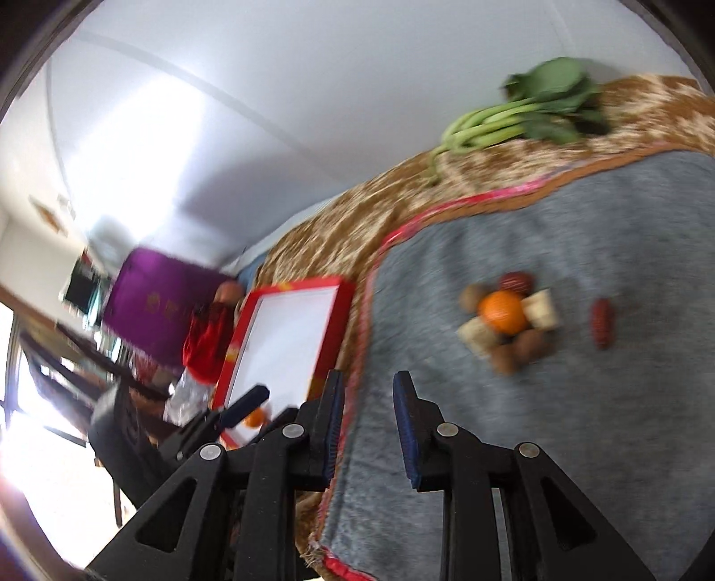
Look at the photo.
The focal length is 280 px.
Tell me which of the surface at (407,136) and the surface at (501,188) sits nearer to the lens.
the surface at (501,188)
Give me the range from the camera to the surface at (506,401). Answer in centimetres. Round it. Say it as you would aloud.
sixteen centimetres
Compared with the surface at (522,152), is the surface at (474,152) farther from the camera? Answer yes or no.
yes
